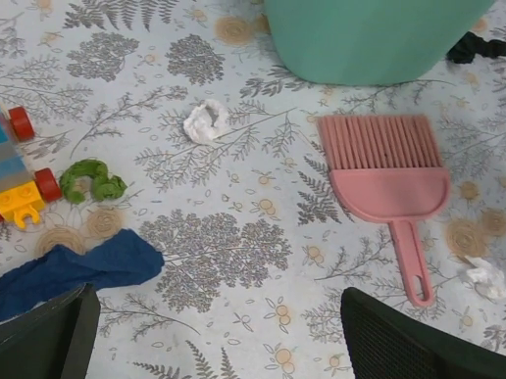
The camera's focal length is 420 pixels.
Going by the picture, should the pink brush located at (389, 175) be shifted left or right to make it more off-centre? right
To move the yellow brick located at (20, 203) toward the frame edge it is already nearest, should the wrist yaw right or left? right
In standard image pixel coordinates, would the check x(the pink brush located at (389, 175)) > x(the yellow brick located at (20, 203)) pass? yes
